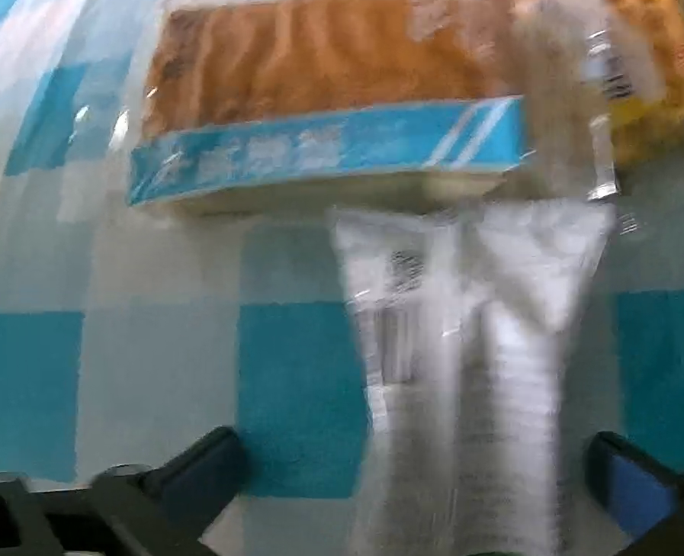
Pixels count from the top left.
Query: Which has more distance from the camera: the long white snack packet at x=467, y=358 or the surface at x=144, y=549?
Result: The long white snack packet at x=467, y=358
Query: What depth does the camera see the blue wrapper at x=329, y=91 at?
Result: About 0.135 meters
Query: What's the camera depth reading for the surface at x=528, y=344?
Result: About 0.124 meters
